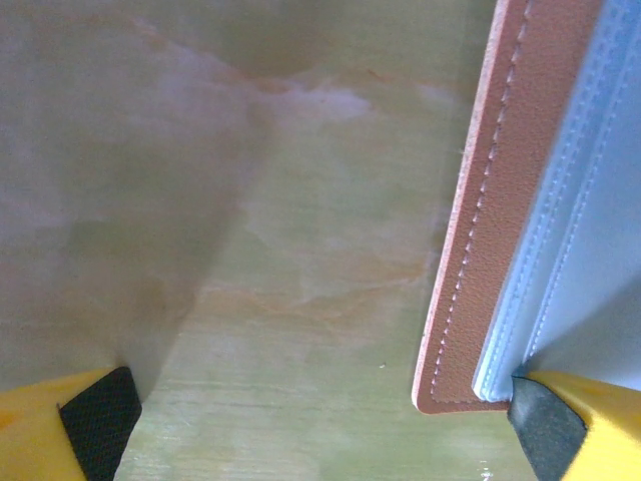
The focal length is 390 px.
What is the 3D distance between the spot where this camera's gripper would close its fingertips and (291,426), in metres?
0.020

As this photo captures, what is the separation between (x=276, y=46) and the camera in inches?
2.48

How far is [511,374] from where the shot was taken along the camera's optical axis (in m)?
0.091

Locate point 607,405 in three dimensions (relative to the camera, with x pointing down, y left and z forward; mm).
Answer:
(29, -51, 69)

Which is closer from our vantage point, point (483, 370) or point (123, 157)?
point (123, 157)

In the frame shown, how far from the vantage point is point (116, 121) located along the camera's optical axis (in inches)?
2.65

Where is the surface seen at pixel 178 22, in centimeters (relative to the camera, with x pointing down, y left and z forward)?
(-3.4, 2.2, 6.1)

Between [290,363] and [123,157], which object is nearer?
[123,157]

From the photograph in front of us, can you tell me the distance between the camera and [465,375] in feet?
0.306

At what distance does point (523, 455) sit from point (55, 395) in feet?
0.377

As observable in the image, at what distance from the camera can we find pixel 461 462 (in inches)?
4.24

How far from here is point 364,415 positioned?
99 millimetres

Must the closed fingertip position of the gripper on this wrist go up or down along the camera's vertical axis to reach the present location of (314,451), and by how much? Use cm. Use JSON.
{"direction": "down", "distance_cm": 2.6}

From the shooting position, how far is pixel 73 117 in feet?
0.219

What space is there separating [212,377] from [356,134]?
0.210ft

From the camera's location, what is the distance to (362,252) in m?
0.079

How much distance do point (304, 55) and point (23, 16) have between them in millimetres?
44

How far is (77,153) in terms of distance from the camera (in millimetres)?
69

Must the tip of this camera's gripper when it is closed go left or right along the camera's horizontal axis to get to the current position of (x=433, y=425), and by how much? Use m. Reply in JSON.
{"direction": "right", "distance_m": 0.028}

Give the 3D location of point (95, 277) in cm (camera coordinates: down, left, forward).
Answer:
(0.8, 4.6, 8.0)

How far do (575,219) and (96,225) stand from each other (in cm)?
8.9

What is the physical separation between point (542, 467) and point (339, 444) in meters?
0.047

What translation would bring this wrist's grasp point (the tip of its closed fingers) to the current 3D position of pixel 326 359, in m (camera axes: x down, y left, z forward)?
(-0.002, 0.000, -0.004)

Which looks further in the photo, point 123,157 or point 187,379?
point 187,379
